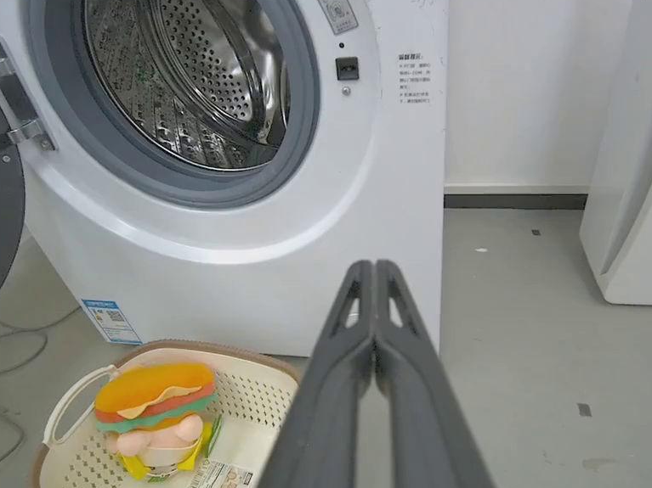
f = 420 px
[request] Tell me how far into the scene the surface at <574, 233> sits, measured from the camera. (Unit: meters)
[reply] 0.887 m.
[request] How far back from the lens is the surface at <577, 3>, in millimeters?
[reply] Maybe 713 mm.
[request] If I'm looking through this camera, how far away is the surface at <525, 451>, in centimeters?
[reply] Around 54.4 cm.
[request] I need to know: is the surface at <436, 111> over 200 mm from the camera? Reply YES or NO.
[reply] YES.
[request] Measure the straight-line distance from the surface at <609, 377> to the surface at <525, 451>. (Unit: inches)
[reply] Roughly 7.7 in.
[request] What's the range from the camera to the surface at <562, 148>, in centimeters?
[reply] The surface at <562, 148> sits about 87.4 cm away.
